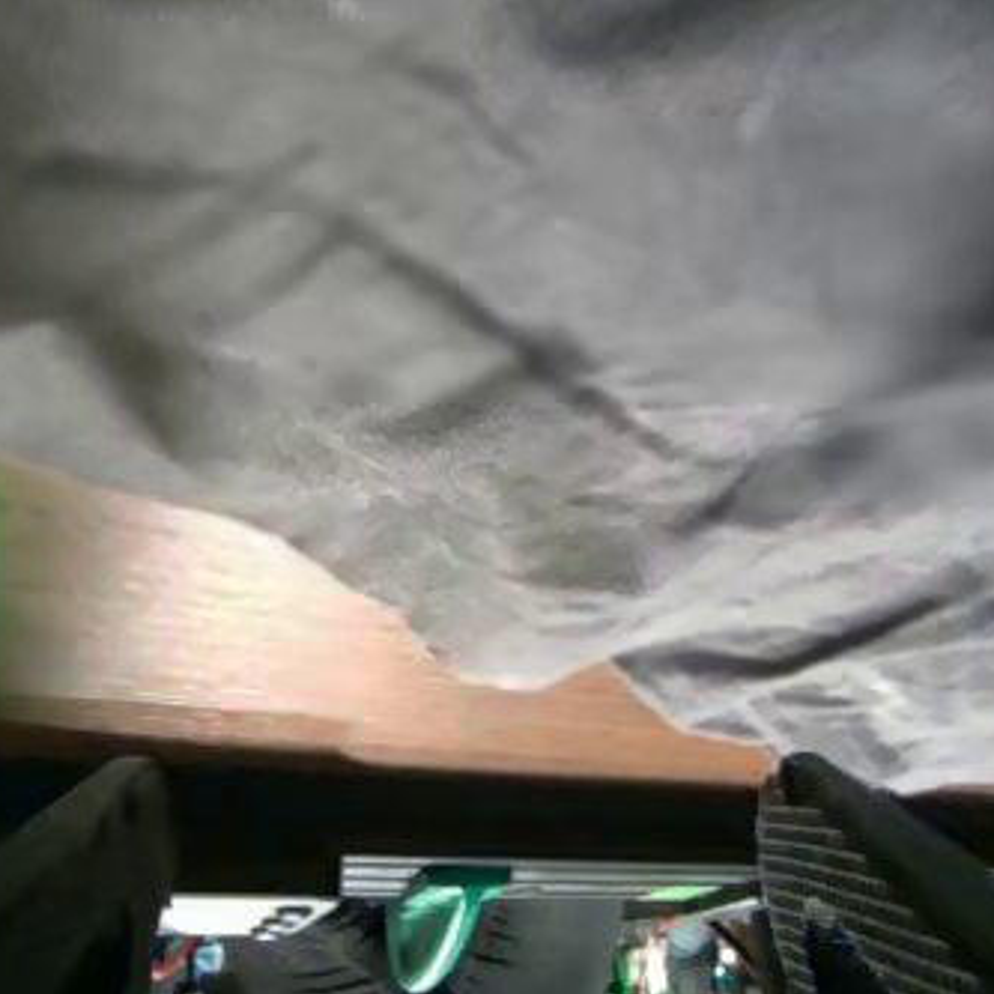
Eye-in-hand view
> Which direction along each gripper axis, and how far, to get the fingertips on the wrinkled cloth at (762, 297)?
Right 0.030 meters; up 0.045 meters; forward 0.022 meters
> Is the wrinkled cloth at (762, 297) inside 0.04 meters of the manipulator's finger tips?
No
